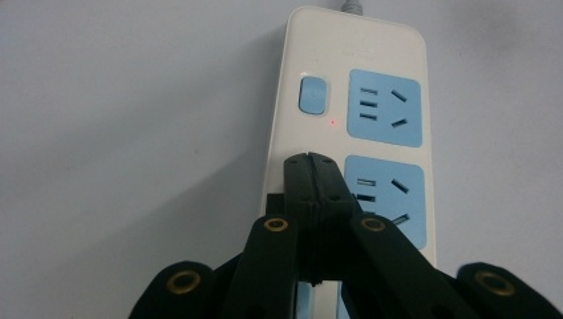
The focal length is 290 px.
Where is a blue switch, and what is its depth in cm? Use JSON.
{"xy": [314, 95], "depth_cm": 12.4}
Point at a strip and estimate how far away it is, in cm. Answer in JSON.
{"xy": [359, 85], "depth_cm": 12.8}
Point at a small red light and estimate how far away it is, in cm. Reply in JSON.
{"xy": [332, 122], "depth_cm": 12.1}
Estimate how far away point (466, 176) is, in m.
0.16
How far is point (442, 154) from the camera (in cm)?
15.8
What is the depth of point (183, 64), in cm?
15.3
